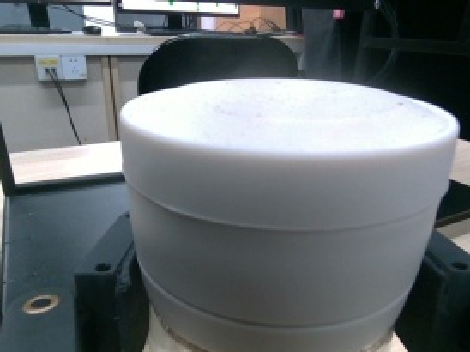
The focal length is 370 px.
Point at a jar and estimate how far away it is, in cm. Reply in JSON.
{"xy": [285, 213], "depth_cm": 5.4}
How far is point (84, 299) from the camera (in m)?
0.074
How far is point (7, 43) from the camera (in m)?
1.255
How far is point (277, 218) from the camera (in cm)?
5.5
